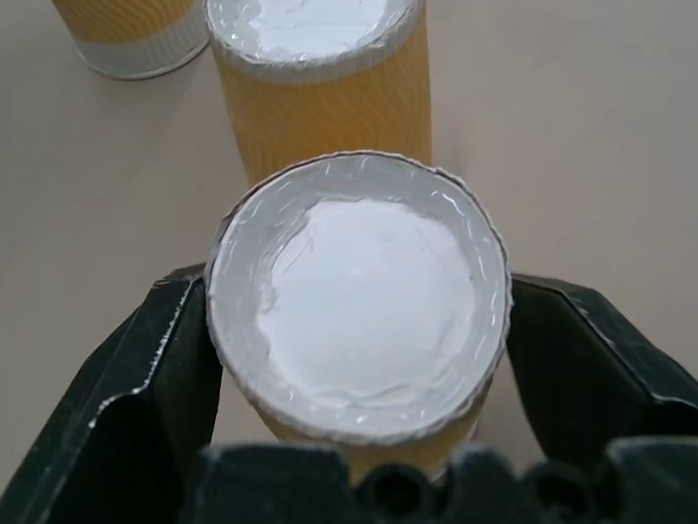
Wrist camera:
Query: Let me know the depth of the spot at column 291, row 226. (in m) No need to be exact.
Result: 0.08
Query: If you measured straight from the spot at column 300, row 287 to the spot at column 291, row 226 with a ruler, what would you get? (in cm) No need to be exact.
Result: 1
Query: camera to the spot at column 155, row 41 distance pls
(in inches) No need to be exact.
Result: 8
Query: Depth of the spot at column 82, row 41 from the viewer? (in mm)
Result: 206
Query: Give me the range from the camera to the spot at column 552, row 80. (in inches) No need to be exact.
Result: 8
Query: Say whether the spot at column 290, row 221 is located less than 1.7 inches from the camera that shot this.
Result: no
